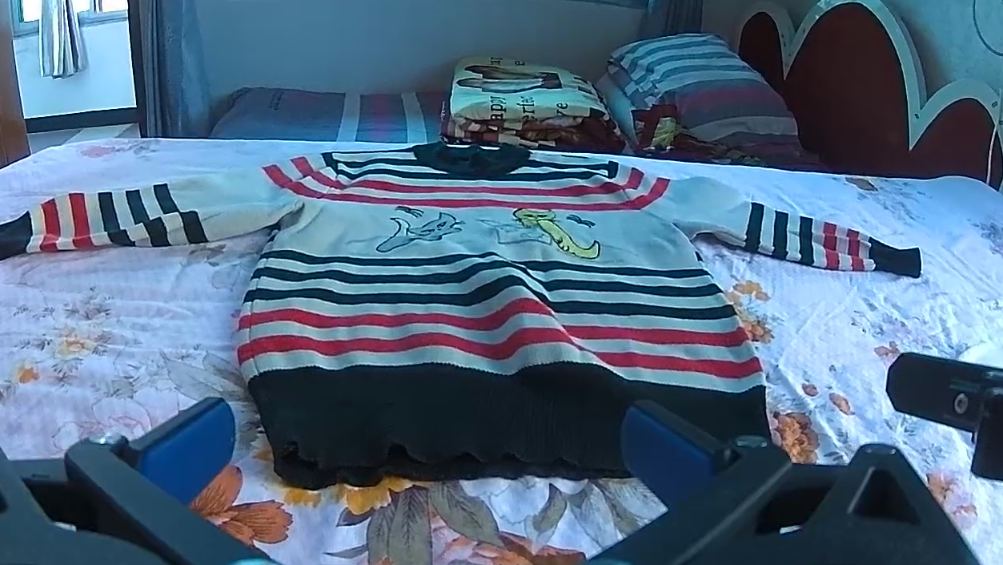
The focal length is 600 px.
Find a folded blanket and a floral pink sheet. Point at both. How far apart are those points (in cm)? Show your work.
Folded blanket: pixel (527, 103), depth ≈ 162.1 cm
Floral pink sheet: pixel (7, 344), depth ≈ 41.1 cm
Gap across the image ≈ 81.8 cm
Depth gap = 162.1 - 41.1 = 121.0 cm
Straight-line distance = √(gap across the image² + depth gap²) = √(81.8² + 121.0²) = 146.1 cm
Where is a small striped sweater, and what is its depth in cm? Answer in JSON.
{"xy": [487, 304], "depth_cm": 50.9}
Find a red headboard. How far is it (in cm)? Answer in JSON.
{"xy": [848, 63], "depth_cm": 148.8}
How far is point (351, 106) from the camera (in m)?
1.98
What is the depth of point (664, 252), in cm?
60.8
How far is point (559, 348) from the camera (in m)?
0.44
